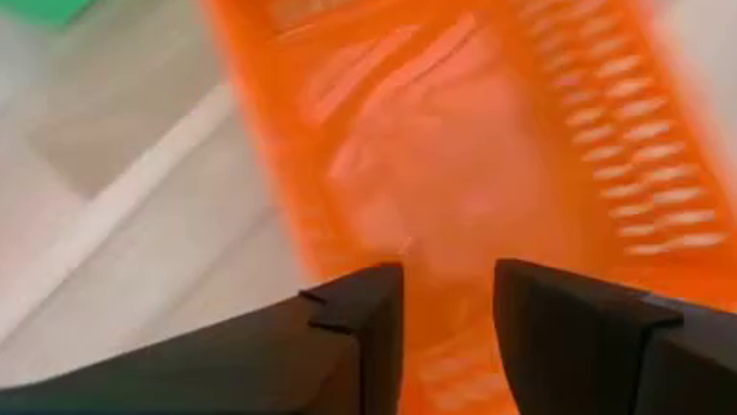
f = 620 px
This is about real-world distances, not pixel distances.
How far are pixel (427,112) and pixel (542,230) from each other?
Answer:
2.3 in
Which of pixel (732,203) and pixel (434,16) is the camera farther from?
Answer:
Pixel (434,16)
How far away does pixel (728,0) sit from the point where this was shot?
Answer:
9.2 in
how far away is pixel (427,112) from the camera in this shot
Answer:
8.7 in
Is pixel (542,230) nearer than 20 in to the camera or not?
Answer:
Yes
At what distance from the camera does pixel (580,59) appear?
Answer:
7.7 in
what's the real distance pixel (91,338) to pixel (434,16)
Answer:
6.5 in
